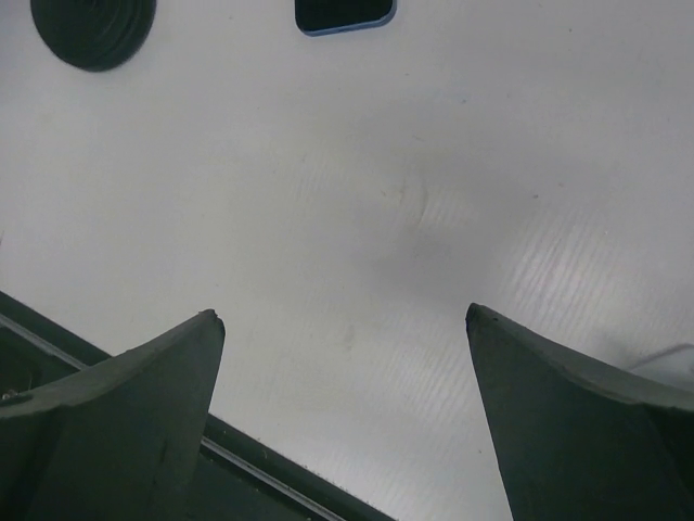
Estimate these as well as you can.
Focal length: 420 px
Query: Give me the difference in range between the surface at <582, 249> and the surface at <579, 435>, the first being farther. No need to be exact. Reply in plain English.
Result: Close to 19 centimeters.
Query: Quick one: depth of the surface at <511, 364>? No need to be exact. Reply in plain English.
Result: Roughly 11 centimeters from the viewpoint.
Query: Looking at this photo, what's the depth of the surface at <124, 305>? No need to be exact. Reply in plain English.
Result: The camera is 37 centimeters from the surface at <124, 305>.
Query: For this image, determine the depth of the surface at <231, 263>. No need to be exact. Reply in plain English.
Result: The camera is 33 centimeters from the surface at <231, 263>.
